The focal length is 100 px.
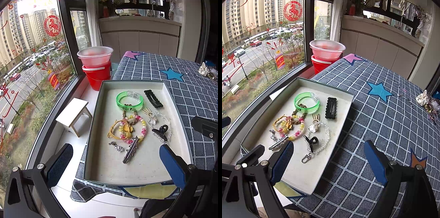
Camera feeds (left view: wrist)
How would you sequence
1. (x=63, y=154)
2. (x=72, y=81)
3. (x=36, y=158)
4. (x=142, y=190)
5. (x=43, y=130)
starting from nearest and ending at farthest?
(x=63, y=154) → (x=142, y=190) → (x=36, y=158) → (x=43, y=130) → (x=72, y=81)

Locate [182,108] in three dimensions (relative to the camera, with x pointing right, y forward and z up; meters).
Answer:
(0.225, 0.259, 0.004)

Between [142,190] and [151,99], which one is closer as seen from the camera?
[142,190]

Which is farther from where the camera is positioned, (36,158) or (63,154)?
(36,158)

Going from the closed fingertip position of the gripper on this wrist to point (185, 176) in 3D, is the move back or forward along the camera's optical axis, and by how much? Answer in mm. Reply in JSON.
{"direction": "back", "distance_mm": 80}

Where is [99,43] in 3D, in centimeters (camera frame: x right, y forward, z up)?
(-14.1, 125.3, 93.5)

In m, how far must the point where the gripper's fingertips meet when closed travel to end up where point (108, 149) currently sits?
0.096

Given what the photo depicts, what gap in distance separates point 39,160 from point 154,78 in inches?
36.70

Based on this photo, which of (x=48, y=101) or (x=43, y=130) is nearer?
(x=43, y=130)

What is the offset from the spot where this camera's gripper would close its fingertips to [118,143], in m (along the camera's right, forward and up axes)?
(0.013, 0.089, -0.034)

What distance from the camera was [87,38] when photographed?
4.110ft

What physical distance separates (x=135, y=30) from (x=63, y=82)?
114.1 centimetres

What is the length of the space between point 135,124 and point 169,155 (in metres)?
0.169

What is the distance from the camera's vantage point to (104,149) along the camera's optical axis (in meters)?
0.214

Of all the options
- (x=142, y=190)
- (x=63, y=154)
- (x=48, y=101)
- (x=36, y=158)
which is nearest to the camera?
(x=63, y=154)

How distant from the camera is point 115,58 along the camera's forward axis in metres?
1.500

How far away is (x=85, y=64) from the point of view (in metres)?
1.029

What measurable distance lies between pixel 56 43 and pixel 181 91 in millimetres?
1090

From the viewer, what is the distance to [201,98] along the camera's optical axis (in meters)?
0.275

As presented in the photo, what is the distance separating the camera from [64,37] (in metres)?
0.862

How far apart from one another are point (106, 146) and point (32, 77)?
2.589ft

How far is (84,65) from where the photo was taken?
1070mm

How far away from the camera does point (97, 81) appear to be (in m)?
1.151

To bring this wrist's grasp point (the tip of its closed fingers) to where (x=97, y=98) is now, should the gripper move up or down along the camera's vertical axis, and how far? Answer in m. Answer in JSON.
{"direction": "up", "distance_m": 0.072}

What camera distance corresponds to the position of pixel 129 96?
310mm

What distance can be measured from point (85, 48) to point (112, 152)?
48.91 inches

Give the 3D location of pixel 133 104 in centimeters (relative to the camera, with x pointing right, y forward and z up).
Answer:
(7.0, 28.8, 1.3)
